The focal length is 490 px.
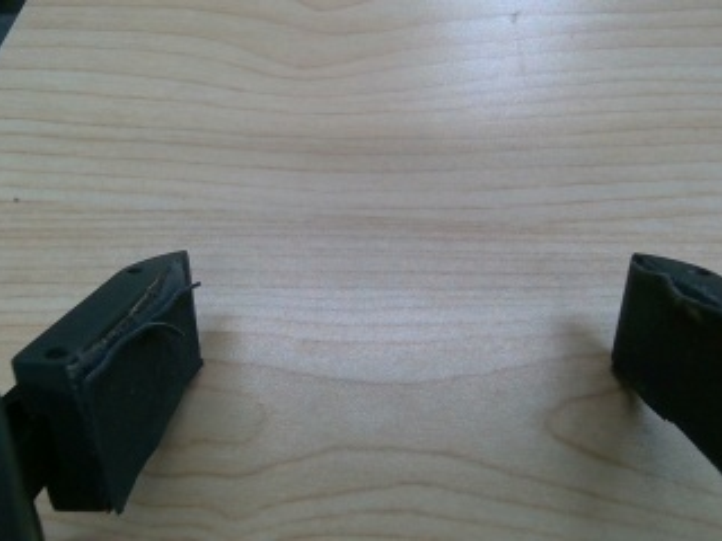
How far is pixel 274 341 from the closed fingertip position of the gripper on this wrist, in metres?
0.03

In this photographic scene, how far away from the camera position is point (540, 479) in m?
0.10

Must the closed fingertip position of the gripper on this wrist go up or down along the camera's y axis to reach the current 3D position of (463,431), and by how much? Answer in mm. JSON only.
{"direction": "down", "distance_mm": 28}

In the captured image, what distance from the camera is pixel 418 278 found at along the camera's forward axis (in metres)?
0.12

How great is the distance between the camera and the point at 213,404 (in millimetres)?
110

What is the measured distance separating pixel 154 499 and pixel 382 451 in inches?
1.92

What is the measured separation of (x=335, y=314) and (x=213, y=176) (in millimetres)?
55

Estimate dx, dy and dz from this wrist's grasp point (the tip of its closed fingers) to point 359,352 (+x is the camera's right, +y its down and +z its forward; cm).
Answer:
(-0.9, 1.2, 0.1)

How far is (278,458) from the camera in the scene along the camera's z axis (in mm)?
105

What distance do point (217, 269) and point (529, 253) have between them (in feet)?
0.26

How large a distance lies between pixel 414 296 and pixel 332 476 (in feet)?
0.15

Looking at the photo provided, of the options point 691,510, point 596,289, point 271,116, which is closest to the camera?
point 691,510

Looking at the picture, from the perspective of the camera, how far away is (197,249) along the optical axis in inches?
5.05

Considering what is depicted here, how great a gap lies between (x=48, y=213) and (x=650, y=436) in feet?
0.52

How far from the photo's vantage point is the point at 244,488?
102 millimetres

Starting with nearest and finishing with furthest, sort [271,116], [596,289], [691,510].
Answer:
1. [691,510]
2. [596,289]
3. [271,116]

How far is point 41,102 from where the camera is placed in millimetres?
153

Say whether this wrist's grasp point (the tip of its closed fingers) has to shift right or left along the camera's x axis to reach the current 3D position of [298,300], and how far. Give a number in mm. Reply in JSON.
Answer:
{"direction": "left", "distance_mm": 24}

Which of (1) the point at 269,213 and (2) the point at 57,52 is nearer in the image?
(1) the point at 269,213

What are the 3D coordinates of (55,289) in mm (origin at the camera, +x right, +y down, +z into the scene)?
(-78, 5, 124)

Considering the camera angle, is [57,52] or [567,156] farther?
[57,52]

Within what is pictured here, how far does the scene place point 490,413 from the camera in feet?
0.35

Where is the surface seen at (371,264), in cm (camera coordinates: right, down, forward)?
(0.3, -0.1, 12.5)

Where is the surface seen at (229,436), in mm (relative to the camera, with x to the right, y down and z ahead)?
(-29, 36, 107)

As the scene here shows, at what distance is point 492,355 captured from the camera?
0.11 meters

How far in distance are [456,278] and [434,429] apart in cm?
3.7
